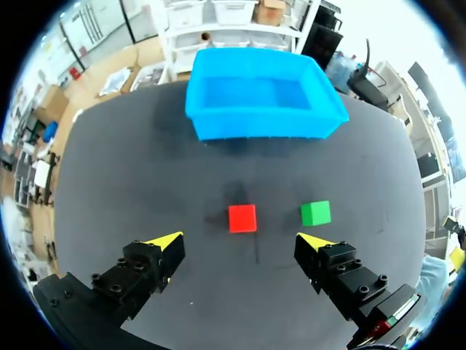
Does the red cube at (242, 215) surpass 4cm in width?
A: Yes
B: No
=> B
Of the red cube at (242, 215) and the blue plastic box, which lies nearer to the camera?
A: the red cube
B: the blue plastic box
=> A
camera to the green cube at (314, 213) distance pls
A: 18cm
B: 9cm
=> A
How far does the red cube at (242, 215) sit from the blue plastic box at (248, 91)?
A: 47cm
B: 22cm
C: 98cm
D: 206cm
=> B
